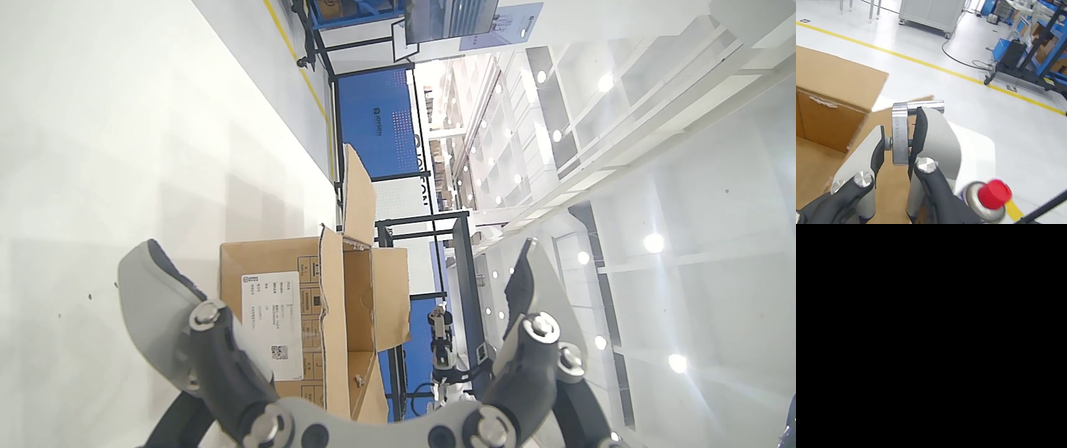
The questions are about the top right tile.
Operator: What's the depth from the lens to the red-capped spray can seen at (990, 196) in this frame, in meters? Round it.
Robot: 0.26
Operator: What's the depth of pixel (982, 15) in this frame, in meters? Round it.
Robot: 5.00
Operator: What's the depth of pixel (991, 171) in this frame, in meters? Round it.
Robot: 0.53
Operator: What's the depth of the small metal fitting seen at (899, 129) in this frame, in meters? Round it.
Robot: 0.12
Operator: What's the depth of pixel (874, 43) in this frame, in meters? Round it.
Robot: 2.39
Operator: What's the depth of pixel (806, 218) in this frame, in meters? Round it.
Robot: 0.06
